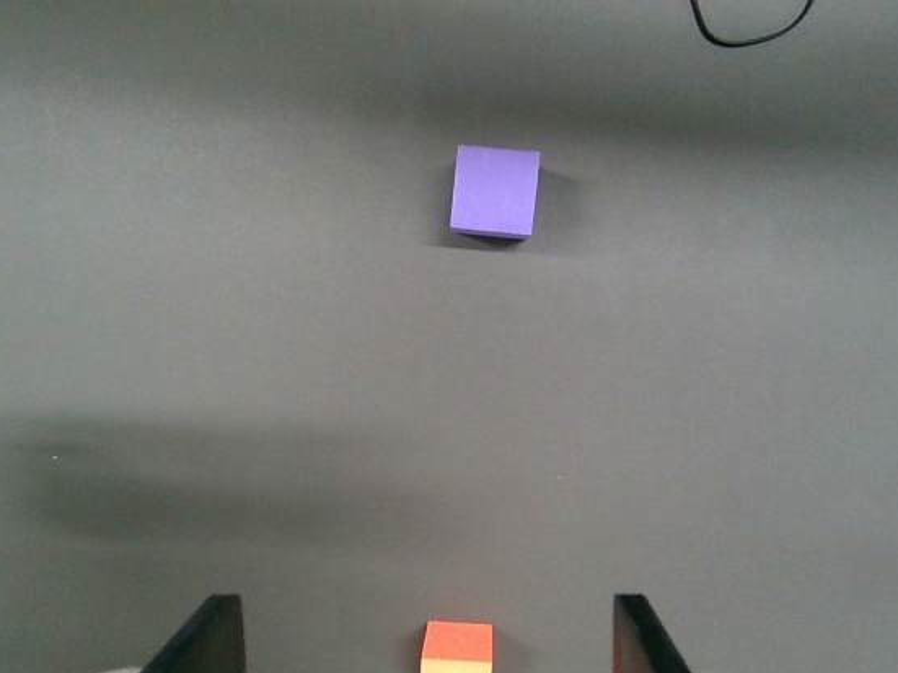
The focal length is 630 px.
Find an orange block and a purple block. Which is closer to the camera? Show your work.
Orange block: pixel (457, 672), depth ≈ 53.1 cm
Purple block: pixel (497, 191), depth ≈ 46.3 cm
Compare the depths: 46.3 < 53.1
Closer: purple block
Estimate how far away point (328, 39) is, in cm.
50.5
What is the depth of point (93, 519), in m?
0.588
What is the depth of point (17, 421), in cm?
57.5
